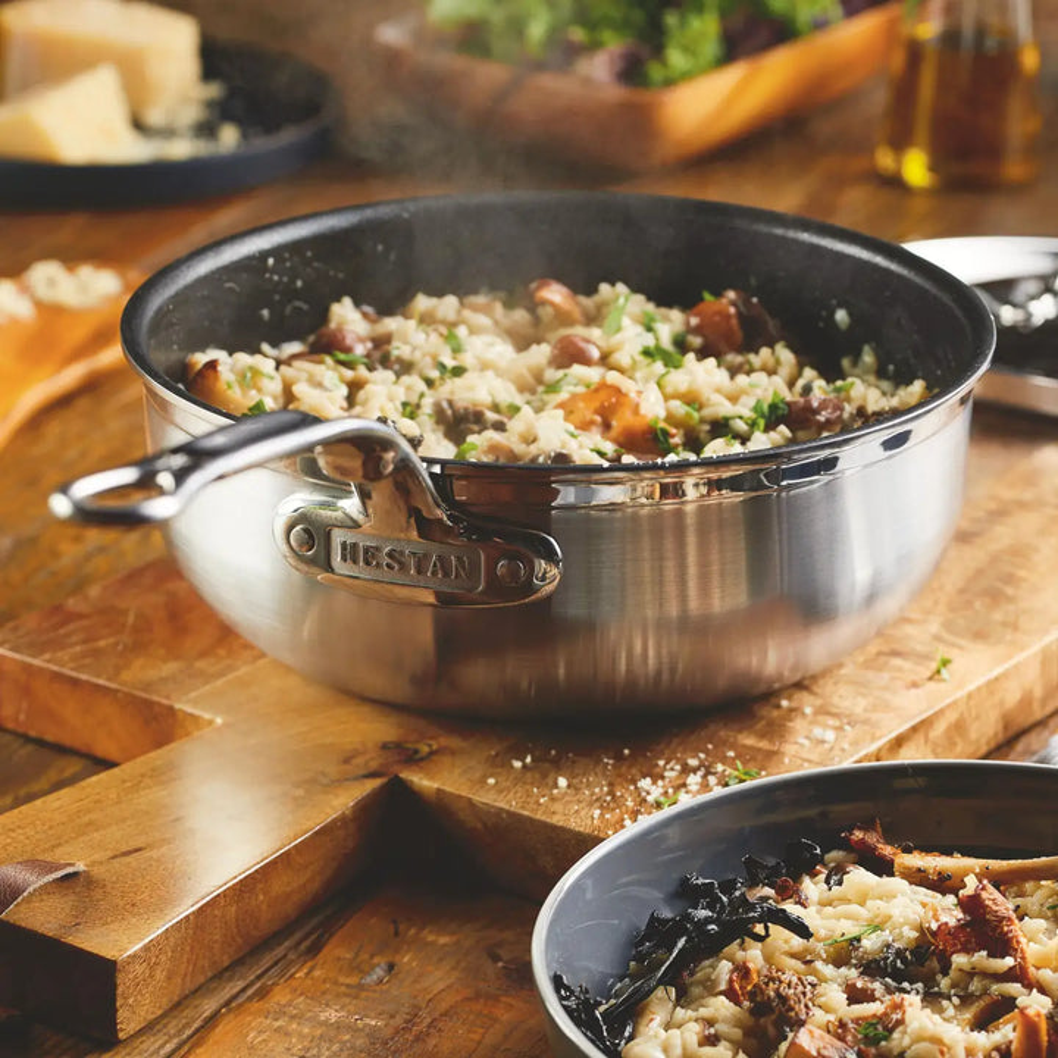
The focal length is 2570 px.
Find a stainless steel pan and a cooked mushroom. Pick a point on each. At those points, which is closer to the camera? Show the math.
Stainless steel pan: pixel (553, 531), depth ≈ 74.3 cm
Cooked mushroom: pixel (614, 419), depth ≈ 83.4 cm
Comparison: 74.3 < 83.4
Closer: stainless steel pan
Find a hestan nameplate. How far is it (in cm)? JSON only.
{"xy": [406, 562], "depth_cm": 74.5}
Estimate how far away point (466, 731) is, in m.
0.810
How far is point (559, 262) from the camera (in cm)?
97.2
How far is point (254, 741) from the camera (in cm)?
80.7
